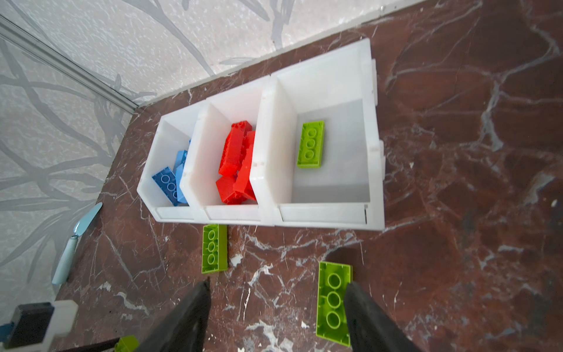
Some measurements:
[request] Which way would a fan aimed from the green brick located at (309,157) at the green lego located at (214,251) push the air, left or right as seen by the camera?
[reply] Left
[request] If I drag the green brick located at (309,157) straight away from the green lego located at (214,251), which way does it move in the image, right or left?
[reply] Right
